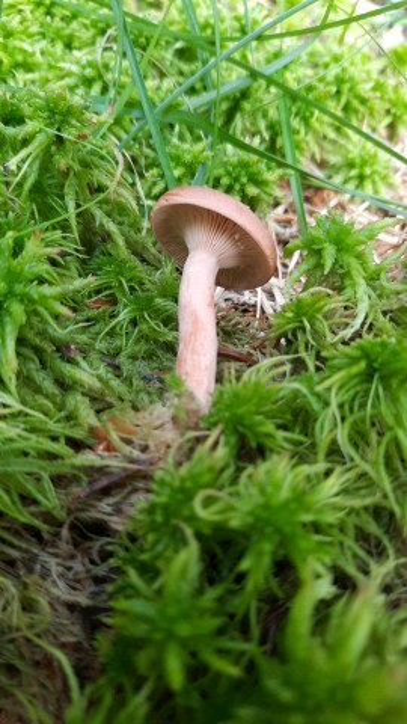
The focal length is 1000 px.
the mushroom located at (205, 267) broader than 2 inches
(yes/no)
No.
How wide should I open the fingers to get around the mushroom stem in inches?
0.4
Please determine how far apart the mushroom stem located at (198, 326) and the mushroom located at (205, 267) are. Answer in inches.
0.8
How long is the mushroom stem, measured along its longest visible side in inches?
1.7
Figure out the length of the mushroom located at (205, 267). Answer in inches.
2.5
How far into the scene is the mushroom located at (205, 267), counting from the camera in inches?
11.3
